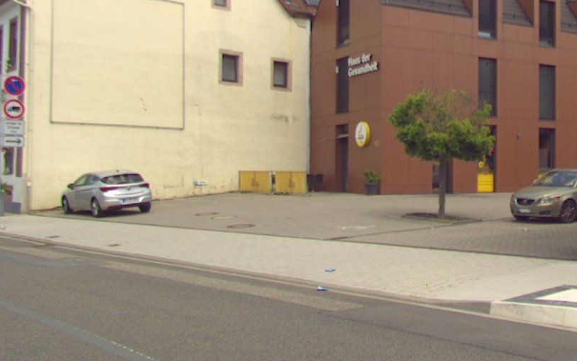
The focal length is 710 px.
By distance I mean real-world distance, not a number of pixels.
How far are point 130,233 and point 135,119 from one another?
30.8 feet

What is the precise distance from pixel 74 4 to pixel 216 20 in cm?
595

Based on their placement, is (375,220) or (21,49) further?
(21,49)

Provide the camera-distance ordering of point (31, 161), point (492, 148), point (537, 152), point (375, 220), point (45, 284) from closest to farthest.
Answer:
point (45, 284) → point (492, 148) → point (375, 220) → point (31, 161) → point (537, 152)

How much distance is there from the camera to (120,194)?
2450 cm

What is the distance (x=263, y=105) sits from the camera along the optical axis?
33428 millimetres

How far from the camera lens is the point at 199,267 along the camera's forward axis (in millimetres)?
14166

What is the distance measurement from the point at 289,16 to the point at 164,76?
7.29 m

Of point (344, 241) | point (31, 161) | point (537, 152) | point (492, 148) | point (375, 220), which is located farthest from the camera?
point (537, 152)

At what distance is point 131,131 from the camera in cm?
3009

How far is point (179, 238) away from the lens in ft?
65.2

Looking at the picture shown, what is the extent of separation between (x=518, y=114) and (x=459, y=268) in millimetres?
20430

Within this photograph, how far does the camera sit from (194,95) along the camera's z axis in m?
31.5

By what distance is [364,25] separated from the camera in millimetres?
29621

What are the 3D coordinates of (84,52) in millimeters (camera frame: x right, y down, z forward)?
(-7614, -4783, 29113)

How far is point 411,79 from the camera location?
28696 millimetres

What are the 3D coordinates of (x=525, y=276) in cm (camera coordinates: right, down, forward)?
(373, 150, 1090)

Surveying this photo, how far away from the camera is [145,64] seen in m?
30.4

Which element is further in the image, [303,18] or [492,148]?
[303,18]

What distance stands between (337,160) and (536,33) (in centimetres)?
1079

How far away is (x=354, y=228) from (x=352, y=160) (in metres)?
10.7

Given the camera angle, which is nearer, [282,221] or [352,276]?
[352,276]

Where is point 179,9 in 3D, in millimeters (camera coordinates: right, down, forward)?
(-4495, -7019, 31227)
